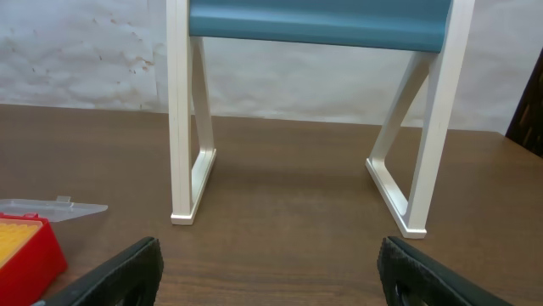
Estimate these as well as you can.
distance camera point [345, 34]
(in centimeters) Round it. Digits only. 28
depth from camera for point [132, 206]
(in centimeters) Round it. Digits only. 36
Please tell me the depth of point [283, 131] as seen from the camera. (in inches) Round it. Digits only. 23
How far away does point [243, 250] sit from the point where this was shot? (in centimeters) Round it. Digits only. 31
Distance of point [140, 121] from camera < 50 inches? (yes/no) Yes
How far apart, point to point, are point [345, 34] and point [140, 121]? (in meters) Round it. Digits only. 0.45
